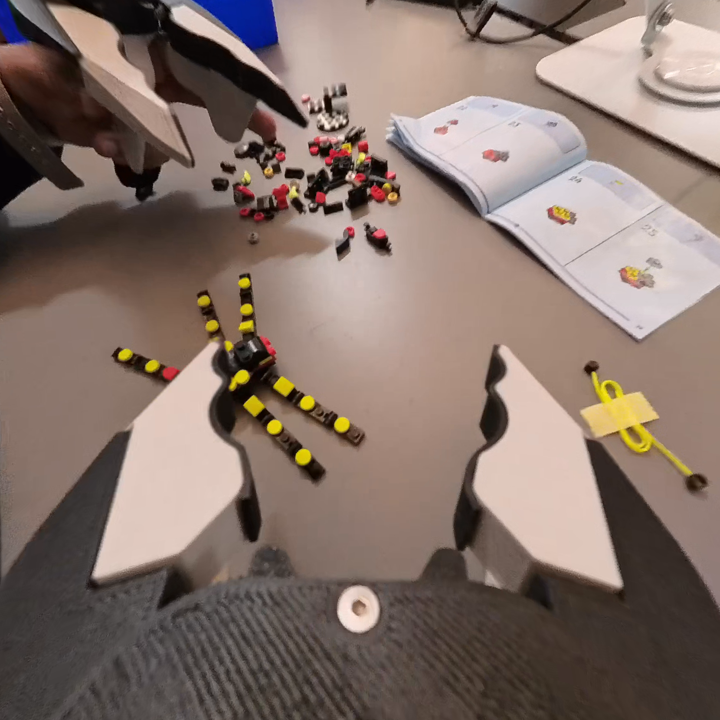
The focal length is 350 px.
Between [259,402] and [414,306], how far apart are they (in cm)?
11.5

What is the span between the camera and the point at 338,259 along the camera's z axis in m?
0.257

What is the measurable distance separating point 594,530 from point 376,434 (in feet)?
0.434

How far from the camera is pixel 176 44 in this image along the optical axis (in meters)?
0.222

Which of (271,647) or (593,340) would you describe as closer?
(271,647)

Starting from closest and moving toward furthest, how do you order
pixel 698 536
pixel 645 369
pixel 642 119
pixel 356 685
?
pixel 356 685, pixel 698 536, pixel 645 369, pixel 642 119

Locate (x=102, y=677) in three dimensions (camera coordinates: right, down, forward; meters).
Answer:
(-0.032, 0.040, 0.043)

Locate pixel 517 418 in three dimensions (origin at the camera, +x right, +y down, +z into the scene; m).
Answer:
(0.041, 0.015, 0.090)

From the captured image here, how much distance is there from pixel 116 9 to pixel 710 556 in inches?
16.25

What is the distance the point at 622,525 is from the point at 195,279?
277 millimetres

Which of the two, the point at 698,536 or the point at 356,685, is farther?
the point at 698,536

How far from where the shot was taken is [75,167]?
360 mm

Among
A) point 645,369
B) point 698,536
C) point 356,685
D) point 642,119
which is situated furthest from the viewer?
point 642,119

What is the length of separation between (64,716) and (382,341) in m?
0.194

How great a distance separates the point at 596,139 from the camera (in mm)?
292

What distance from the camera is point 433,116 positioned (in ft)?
1.071

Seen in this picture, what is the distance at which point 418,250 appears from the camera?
25.4cm

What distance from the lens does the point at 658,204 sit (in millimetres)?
245

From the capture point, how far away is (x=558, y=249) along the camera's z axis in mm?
236

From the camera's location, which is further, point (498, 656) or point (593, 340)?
point (593, 340)

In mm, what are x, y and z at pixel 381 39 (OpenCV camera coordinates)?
(25, -375, 419)

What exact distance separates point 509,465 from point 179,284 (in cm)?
26.1

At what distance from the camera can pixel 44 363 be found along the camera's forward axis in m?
0.238
